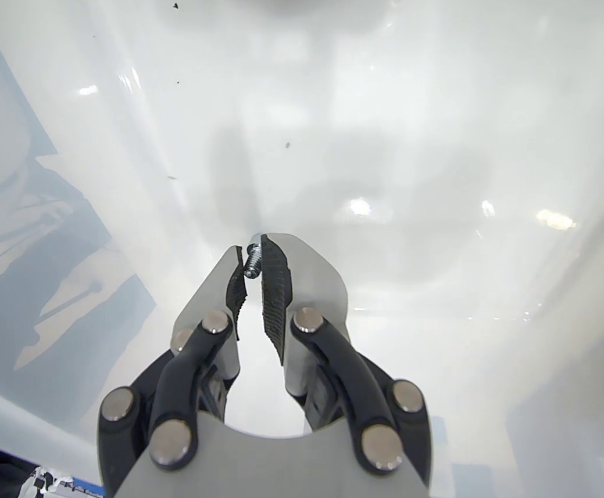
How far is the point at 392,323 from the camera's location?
170mm

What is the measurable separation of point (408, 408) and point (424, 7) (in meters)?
0.10

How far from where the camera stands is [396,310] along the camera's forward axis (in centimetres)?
16.1

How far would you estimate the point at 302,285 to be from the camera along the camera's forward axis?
0.330 ft

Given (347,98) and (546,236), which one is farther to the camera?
(546,236)

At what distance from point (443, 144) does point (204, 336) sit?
0.10m

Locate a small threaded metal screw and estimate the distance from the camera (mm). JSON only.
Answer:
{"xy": [253, 261], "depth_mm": 126}

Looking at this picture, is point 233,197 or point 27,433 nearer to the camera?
point 27,433

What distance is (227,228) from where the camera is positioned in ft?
0.43

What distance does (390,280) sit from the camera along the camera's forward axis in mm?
145

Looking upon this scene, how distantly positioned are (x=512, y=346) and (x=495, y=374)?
38mm

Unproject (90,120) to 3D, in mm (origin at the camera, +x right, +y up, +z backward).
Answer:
(-82, 50, -100)

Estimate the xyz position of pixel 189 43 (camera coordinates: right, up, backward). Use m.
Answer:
(-0.035, 0.064, -0.083)

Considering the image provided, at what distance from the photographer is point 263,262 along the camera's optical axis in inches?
4.93

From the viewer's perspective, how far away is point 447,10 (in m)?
0.07

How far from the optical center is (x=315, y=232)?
0.13m

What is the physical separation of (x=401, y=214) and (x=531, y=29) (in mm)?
67

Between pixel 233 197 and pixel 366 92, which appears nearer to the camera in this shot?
pixel 366 92
